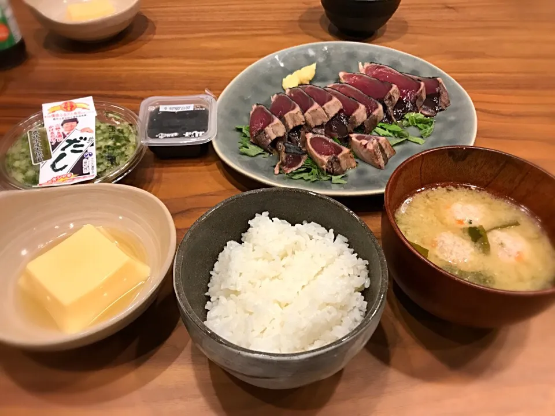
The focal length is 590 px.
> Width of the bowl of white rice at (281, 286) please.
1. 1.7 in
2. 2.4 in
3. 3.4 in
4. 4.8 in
4.
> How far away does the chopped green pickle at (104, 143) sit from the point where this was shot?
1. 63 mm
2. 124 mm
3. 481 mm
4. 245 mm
3.
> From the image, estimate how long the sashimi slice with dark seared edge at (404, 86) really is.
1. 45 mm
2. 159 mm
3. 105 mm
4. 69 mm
4.
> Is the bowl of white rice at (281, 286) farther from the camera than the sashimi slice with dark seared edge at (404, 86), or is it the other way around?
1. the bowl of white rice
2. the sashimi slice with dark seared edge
2.
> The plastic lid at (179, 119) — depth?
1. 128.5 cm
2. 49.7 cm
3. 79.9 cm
2.
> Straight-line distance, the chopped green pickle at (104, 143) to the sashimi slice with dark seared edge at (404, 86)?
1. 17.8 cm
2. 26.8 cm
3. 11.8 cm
2.
